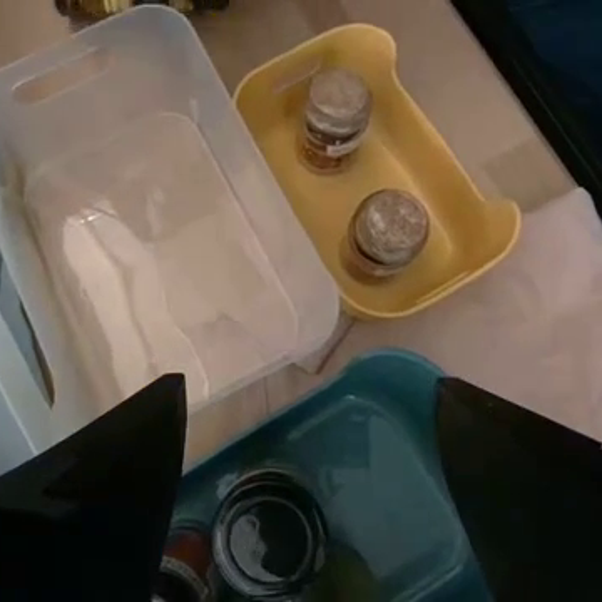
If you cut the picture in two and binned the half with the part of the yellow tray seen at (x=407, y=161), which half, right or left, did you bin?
Right.
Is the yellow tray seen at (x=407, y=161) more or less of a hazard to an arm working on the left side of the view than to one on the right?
Less.
